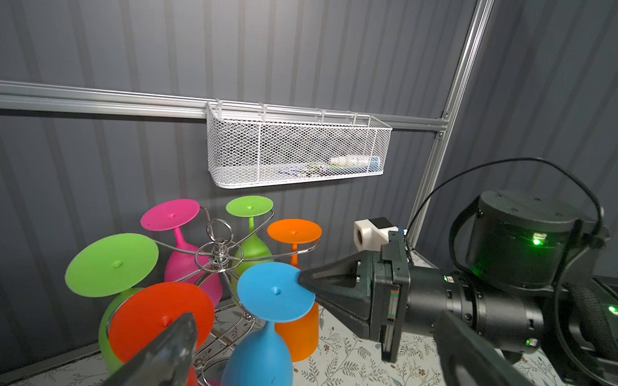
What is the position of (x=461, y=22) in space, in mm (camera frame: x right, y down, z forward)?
(454, -473, 692)

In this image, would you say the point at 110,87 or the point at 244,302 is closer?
the point at 244,302

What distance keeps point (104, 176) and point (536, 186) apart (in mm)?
1003

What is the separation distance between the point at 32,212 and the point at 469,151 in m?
1.062

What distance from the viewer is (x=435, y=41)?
0.670 metres

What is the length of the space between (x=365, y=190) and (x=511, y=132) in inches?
17.44

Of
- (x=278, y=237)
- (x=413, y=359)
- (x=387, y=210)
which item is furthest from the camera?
(x=387, y=210)

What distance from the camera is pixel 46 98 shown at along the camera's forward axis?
1.116 feet

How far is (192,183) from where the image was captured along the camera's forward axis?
1.659 feet

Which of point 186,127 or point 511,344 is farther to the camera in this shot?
point 186,127

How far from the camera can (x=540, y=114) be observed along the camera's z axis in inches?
24.21

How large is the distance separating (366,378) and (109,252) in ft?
1.691

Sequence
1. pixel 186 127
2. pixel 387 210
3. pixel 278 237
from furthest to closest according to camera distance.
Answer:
1. pixel 387 210
2. pixel 186 127
3. pixel 278 237

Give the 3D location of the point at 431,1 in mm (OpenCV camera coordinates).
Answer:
(318, -466, 606)

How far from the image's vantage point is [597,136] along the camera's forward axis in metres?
0.536

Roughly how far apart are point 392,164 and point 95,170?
74.3 centimetres

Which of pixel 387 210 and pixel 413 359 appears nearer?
pixel 413 359

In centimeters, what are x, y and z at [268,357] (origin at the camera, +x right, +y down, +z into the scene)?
(-4.2, 16.0, 25.4)

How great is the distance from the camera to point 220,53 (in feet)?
1.431

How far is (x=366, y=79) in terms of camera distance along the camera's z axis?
1.993 feet

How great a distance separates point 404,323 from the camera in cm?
20.8

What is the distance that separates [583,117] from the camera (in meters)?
0.550

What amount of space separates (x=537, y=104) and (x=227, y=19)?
780 millimetres
